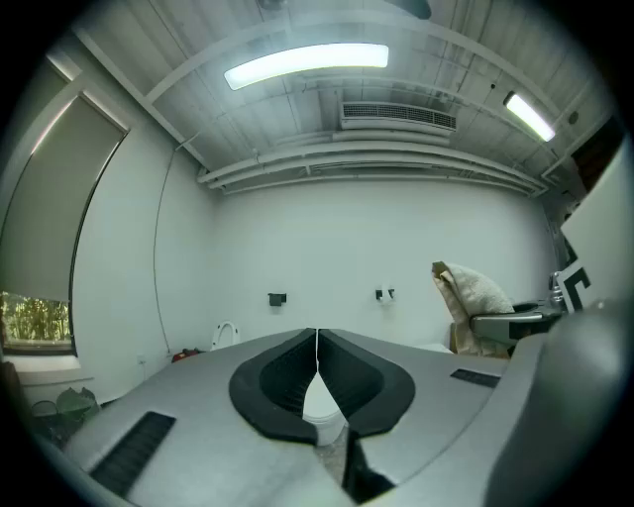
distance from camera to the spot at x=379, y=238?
Approximately 1.69 m

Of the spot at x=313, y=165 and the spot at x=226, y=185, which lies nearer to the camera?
The spot at x=313, y=165

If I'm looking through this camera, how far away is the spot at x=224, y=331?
Approximately 1.36 m

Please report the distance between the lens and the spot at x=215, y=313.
Approximately 1.72 m

